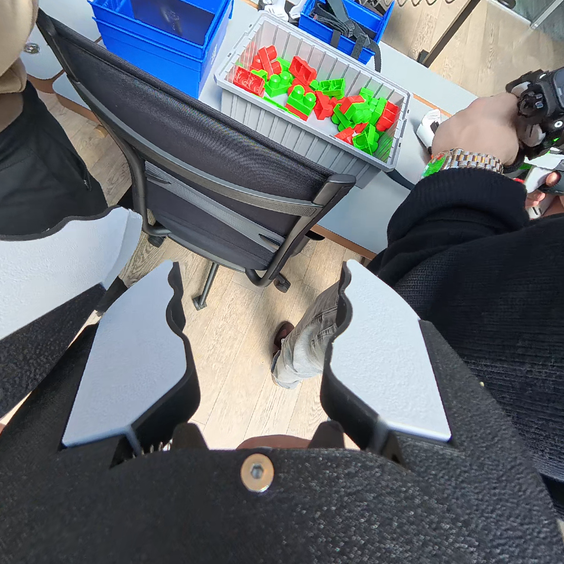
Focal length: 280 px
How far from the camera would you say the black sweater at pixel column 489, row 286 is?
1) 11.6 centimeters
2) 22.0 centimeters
2) 22.0 centimeters
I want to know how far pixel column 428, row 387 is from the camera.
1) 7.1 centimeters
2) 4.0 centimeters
1) 7.1 centimeters
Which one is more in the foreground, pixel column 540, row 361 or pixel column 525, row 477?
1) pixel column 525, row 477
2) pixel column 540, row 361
1) pixel column 525, row 477
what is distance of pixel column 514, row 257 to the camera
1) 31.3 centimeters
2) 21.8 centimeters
2) 21.8 centimeters
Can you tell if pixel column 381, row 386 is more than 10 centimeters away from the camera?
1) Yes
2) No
2) No
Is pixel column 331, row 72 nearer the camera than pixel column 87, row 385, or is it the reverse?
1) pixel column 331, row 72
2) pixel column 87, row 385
2) pixel column 87, row 385
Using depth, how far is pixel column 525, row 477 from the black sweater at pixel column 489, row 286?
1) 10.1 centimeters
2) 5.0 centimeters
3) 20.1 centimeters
3) 20.1 centimeters
